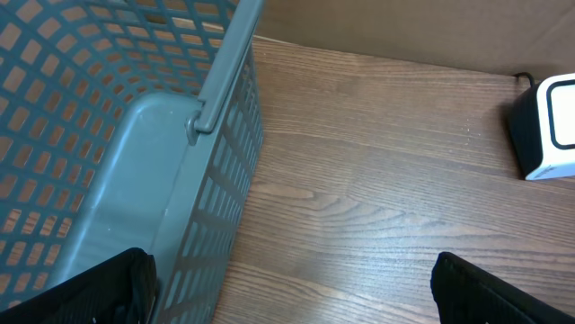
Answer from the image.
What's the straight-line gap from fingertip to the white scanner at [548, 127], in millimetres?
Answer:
426 millimetres
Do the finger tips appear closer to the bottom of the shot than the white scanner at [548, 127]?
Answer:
yes
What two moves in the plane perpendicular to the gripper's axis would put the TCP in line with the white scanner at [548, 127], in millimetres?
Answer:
right by 324 millimetres, down by 46 millimetres
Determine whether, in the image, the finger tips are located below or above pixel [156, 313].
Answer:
above
